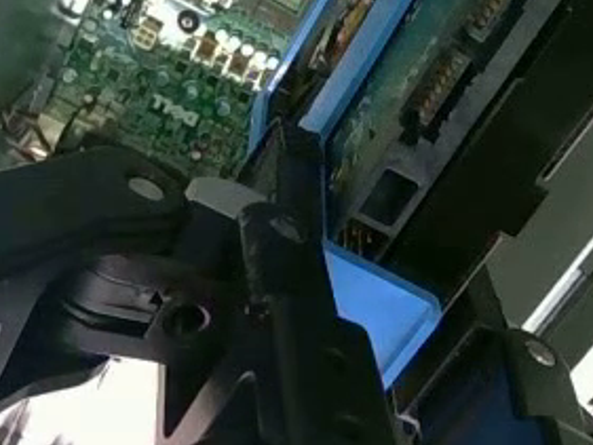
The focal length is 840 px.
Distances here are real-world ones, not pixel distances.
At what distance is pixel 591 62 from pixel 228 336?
0.062 m

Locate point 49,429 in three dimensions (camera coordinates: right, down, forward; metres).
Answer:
(-0.169, 0.142, 0.569)

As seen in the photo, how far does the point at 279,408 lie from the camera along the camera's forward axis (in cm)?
8.0

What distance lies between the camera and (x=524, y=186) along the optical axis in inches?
4.93

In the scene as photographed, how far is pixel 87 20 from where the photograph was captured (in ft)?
1.429

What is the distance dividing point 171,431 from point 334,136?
2.62 inches

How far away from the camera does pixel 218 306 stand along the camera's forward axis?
0.108 metres

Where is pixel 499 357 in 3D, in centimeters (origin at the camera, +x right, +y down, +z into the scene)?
(3.0, 2.0, 12.2)

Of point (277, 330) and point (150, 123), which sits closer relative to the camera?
point (277, 330)

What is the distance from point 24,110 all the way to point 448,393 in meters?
0.352

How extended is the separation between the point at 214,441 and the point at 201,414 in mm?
18

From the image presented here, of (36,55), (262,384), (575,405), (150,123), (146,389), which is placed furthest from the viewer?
(146,389)

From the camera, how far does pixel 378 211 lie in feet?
0.427

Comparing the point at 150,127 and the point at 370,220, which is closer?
the point at 370,220

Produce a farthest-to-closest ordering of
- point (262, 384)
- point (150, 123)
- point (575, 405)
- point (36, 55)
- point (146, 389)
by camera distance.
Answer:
point (146, 389), point (150, 123), point (36, 55), point (575, 405), point (262, 384)

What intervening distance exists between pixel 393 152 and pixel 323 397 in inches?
2.11

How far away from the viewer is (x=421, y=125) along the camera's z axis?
0.125m

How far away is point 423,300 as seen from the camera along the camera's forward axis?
0.123 metres

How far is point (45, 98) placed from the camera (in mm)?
453

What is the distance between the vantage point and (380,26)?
0.144 metres

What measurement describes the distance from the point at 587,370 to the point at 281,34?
30.0 cm

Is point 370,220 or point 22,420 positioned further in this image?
point 22,420

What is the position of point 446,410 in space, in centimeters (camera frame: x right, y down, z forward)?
(2.3, 2.9, 12.6)
